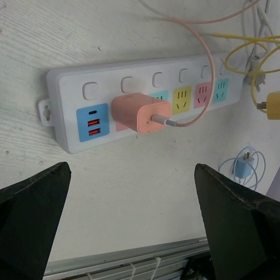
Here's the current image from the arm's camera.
Query: If I wanted my jaws lined up with the pink plug at <138, 113>, how far would I slide sideways? (in m)
Result: 0.004 meters to the right
Query: In this image, how far are the gripper's fingertips from the power strip at <68, 88>? (in m)
Result: ~0.098 meters
Query: Along the gripper's pointing direction, how far is the fingertip plane from the pink plug at <138, 113>? (in m)
Result: ~0.067 meters
